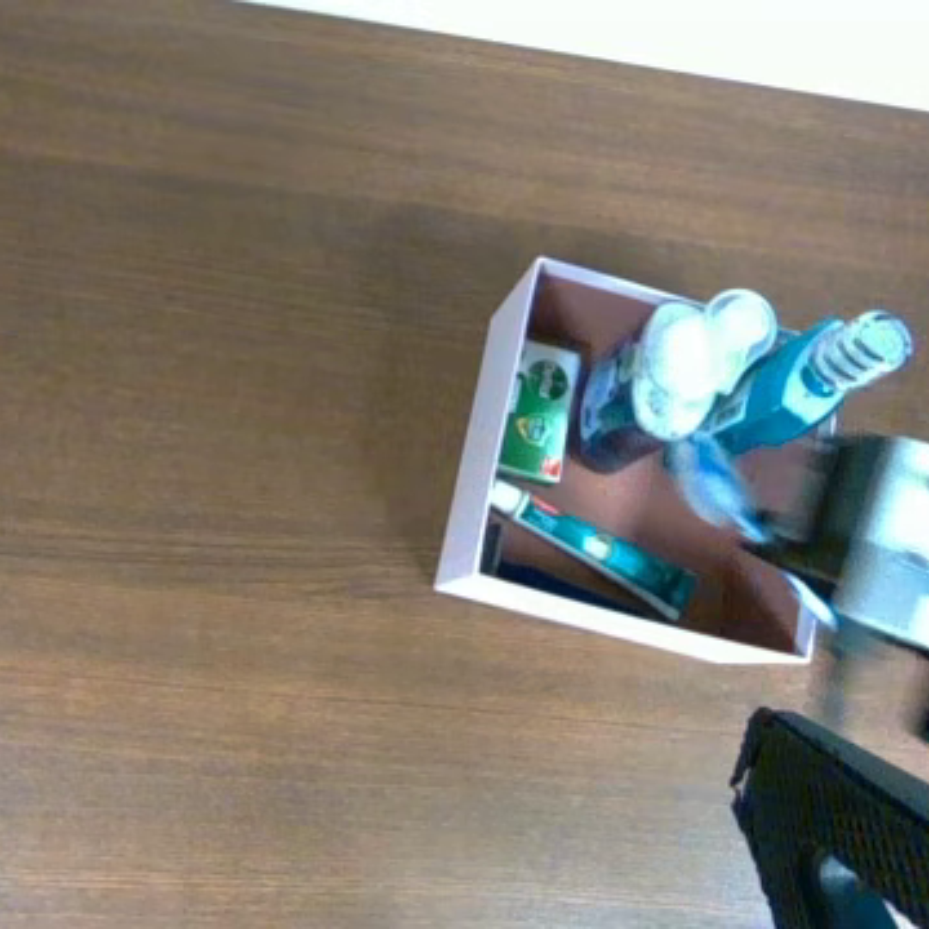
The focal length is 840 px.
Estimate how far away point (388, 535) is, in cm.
53.0
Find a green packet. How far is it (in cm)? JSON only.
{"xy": [545, 378], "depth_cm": 53.5}
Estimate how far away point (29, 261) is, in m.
0.543
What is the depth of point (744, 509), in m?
0.354
